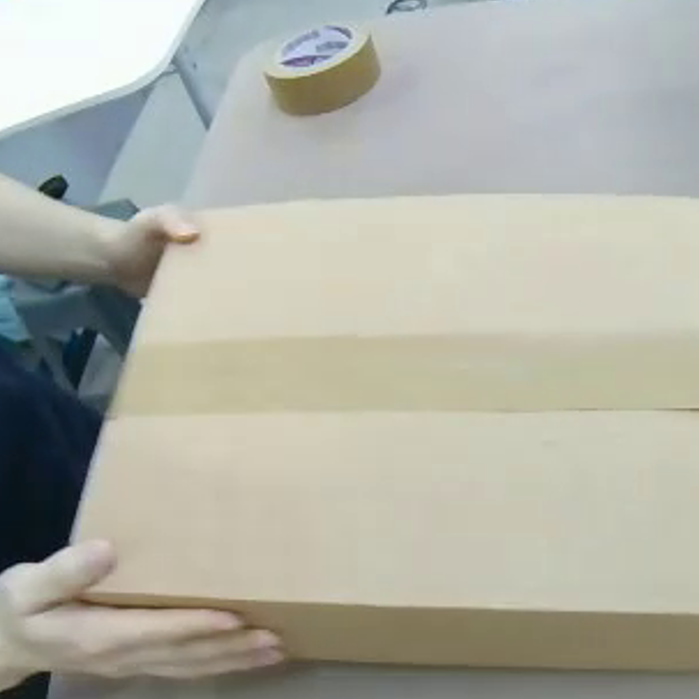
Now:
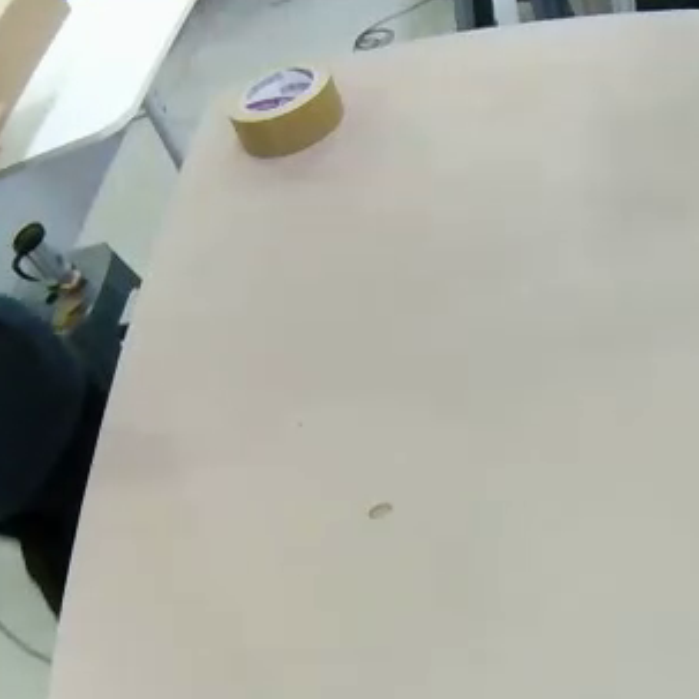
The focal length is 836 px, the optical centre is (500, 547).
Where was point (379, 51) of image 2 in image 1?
[414, 15]
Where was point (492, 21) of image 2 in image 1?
out of view
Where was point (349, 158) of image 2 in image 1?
[385, 119]
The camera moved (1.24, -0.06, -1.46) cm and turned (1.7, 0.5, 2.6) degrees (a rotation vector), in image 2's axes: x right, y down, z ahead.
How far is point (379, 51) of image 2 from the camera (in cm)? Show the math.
In image 1: (414, 15)
Lens distortion: too large to triangulate
Depth ≈ 79.1 cm
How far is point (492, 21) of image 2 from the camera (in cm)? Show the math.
In image 1: out of view, so can't triangulate
Depth ≈ 212.2 cm
